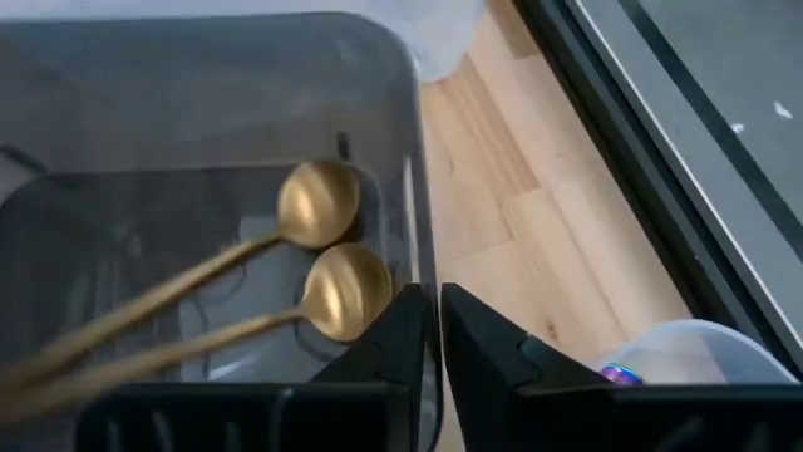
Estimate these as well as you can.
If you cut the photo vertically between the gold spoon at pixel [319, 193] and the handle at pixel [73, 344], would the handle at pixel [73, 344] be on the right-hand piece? no
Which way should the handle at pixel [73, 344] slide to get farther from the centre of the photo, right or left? left
